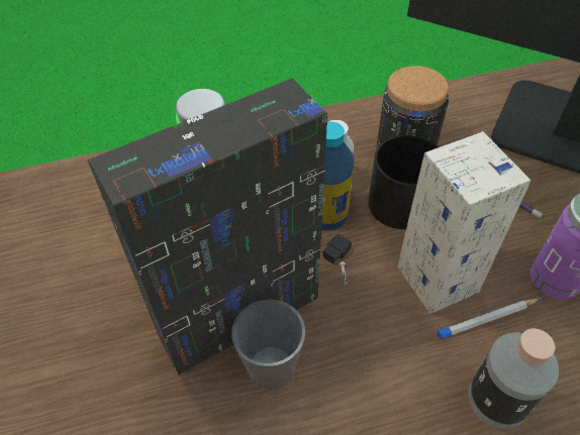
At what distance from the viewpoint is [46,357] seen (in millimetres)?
673

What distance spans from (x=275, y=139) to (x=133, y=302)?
34.9 cm

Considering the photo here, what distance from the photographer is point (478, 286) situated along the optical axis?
2.311ft

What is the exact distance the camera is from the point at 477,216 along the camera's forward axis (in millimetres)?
565

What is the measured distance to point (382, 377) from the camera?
2.146 ft

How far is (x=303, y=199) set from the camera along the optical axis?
0.55 meters

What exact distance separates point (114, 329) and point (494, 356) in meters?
0.43

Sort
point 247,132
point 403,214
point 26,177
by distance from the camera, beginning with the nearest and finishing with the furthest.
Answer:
point 247,132
point 403,214
point 26,177

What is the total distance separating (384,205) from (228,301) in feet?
0.86

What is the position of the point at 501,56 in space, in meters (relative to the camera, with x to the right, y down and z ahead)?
(0.737, -0.563, 2.031)

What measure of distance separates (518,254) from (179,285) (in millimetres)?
454

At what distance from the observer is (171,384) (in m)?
0.65

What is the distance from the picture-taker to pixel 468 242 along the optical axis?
601 millimetres

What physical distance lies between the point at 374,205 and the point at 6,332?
19.03 inches

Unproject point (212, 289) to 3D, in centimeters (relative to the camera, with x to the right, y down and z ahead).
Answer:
(-7.6, 7.0, 57.3)

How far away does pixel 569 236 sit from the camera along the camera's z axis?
633 mm

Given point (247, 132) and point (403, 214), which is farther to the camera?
point (403, 214)

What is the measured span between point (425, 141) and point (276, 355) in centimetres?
33.6

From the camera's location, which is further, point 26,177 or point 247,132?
point 26,177

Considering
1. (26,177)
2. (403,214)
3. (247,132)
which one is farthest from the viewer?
(26,177)

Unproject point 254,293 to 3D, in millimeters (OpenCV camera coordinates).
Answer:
(-38, 81, 623)

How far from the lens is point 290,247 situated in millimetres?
599
